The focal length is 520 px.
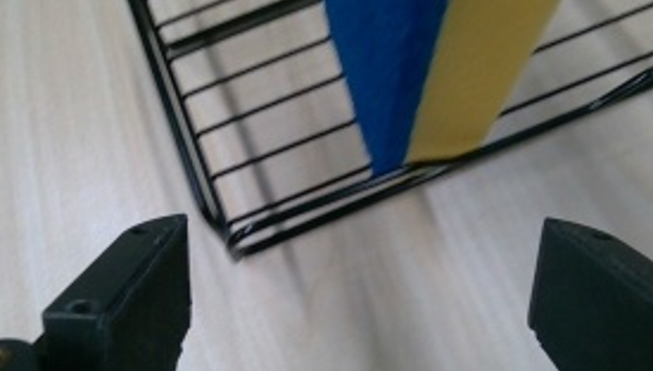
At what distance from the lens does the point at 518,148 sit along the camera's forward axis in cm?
20.7

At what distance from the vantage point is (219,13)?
24.7 cm

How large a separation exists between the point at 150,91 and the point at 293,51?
67 mm

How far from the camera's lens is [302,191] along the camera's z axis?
20.5 cm

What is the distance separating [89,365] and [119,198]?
15.8 cm

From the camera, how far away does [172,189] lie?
21.1cm

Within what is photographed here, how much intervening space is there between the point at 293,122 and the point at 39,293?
122 millimetres

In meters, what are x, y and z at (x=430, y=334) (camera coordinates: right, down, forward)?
(0.037, 0.052, 0.180)

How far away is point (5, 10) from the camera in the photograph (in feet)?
0.853

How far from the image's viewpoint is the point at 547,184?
7.86 inches

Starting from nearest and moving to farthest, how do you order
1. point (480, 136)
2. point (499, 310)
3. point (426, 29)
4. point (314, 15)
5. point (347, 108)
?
point (426, 29) → point (480, 136) → point (499, 310) → point (347, 108) → point (314, 15)

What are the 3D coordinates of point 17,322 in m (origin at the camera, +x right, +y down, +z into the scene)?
(-0.119, 0.053, 0.192)

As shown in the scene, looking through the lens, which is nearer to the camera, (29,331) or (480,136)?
(480,136)

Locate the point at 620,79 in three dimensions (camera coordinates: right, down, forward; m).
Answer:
(0.121, -0.043, 0.217)

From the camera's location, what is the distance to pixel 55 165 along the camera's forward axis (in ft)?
0.722

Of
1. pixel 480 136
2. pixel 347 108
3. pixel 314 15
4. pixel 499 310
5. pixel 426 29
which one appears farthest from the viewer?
pixel 314 15

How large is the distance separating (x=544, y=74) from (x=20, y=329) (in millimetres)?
233

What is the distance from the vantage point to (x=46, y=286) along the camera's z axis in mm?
198

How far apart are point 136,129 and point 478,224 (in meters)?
0.148

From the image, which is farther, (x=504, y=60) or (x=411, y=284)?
(x=411, y=284)

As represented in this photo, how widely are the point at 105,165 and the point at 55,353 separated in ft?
0.553

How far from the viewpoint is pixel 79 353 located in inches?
2.51

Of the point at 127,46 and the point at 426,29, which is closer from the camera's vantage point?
the point at 426,29
